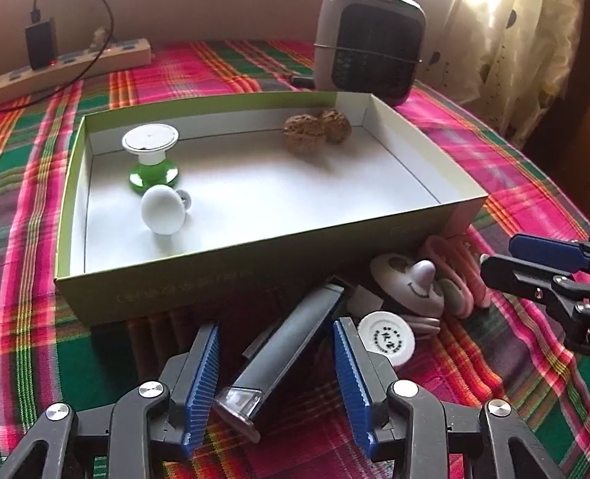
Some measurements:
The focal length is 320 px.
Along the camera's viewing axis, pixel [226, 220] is 17.8 cm out.
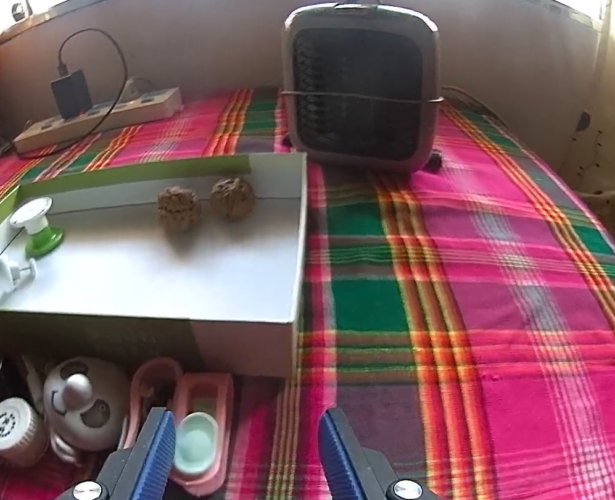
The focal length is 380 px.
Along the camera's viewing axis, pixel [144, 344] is 14.2 cm out.
